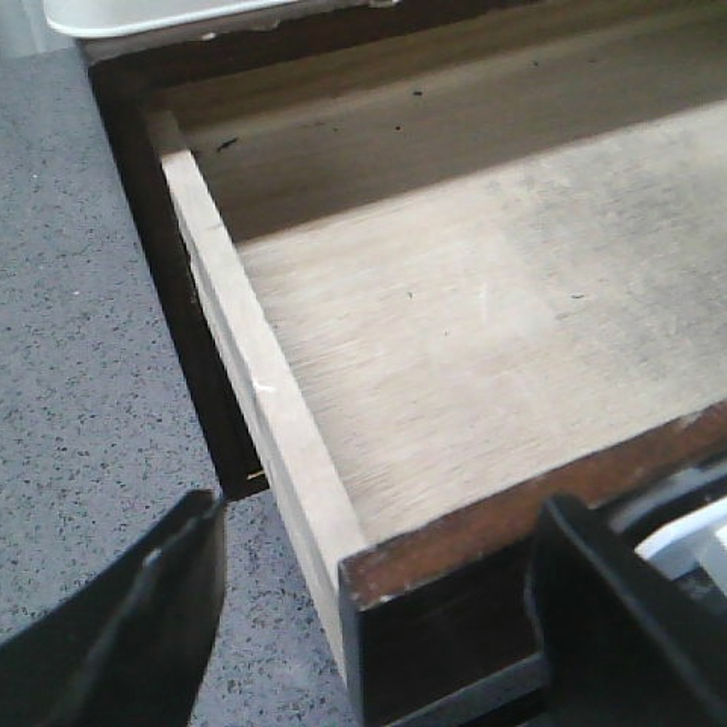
### Give the depth of the drawer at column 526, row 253 relative to the camera.
A: 396 mm B: 276 mm
B: 276 mm

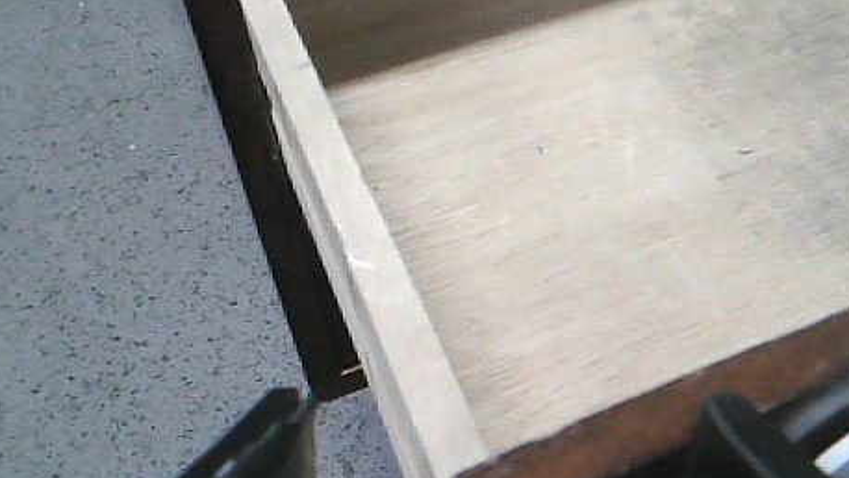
### Give the depth of the drawer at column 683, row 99 relative to the camera.
A: 149 mm B: 511 mm C: 276 mm
C: 276 mm

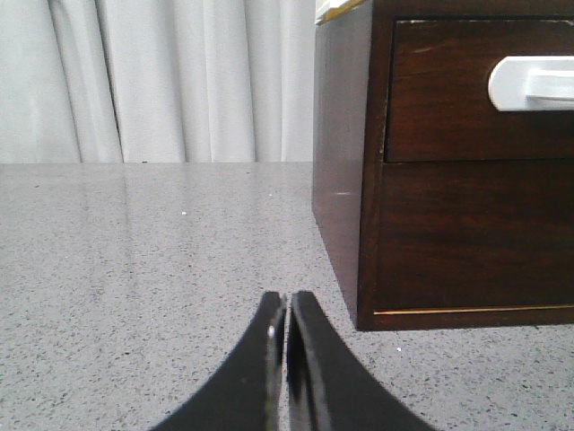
### Give the depth of the white handle at column 533, row 83 relative to the camera.
A: 375 mm B: 245 mm
B: 245 mm

